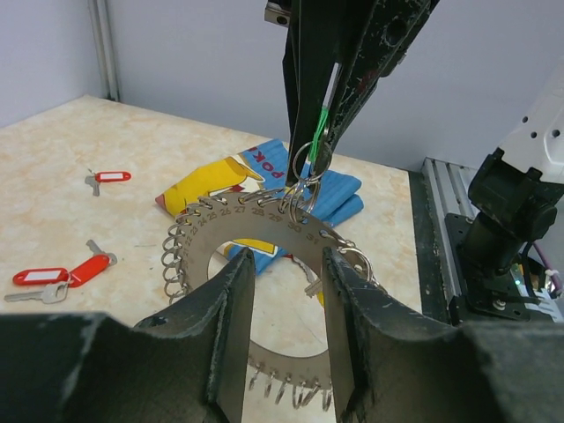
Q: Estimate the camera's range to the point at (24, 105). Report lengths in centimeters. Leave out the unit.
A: 61.5
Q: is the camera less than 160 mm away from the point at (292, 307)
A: No.
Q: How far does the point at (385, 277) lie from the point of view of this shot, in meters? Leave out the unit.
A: 0.425
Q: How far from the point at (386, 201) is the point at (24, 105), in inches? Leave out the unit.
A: 26.1
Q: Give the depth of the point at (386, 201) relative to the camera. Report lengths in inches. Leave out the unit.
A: 22.4
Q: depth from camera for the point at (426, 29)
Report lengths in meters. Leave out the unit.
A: 0.600
